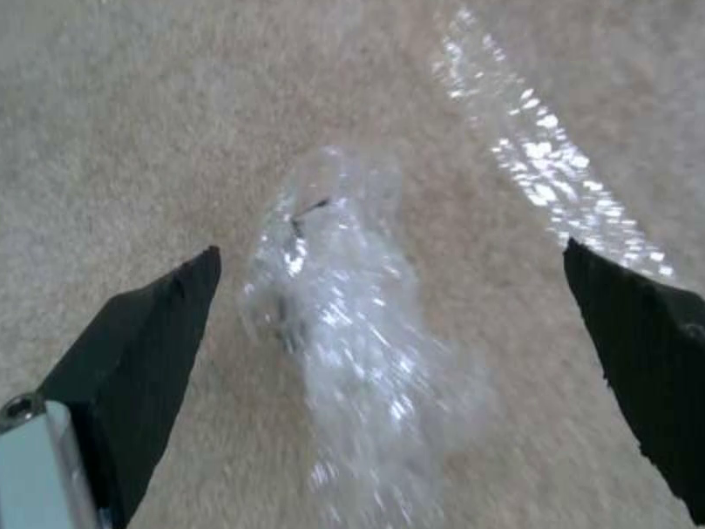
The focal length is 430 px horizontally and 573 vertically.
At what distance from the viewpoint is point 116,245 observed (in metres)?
0.201

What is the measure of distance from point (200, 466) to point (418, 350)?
0.330 ft

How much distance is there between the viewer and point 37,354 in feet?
0.611

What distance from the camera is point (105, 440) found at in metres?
0.073

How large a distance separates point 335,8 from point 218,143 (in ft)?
0.299

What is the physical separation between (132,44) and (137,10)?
1.7 cm

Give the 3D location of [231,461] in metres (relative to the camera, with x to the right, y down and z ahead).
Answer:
(-0.051, 0.062, 0.178)

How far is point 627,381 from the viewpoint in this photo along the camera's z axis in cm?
9.8

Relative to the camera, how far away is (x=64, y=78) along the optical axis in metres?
0.224

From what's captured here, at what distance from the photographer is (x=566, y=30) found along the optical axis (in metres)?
0.249

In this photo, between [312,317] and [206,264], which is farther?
[312,317]

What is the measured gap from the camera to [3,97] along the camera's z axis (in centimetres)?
21.9

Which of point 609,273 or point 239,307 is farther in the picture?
point 239,307

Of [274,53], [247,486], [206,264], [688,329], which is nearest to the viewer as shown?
[688,329]

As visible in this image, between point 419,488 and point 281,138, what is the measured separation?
0.468 ft

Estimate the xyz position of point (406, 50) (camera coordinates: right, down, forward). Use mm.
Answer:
(30, -91, 240)

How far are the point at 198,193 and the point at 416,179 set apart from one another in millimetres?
109

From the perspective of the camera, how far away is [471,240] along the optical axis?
0.689 ft

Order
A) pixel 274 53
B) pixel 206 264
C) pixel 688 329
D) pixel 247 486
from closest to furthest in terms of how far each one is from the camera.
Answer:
pixel 688 329
pixel 206 264
pixel 247 486
pixel 274 53

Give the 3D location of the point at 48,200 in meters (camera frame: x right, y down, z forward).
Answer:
(-0.147, -0.023, 0.206)

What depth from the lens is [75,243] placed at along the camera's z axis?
0.658 feet

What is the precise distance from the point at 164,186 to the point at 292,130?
67mm

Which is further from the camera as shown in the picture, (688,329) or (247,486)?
(247,486)
